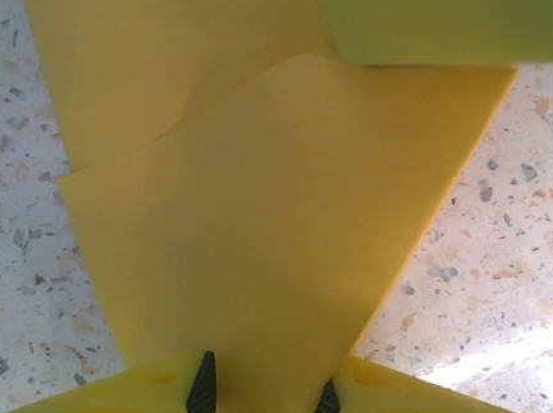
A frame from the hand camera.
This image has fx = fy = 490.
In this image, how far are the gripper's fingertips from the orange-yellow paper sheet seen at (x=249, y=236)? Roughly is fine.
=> It's 3 cm.
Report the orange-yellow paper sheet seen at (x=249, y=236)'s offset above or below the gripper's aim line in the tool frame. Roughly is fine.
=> Move the gripper 2 cm up.
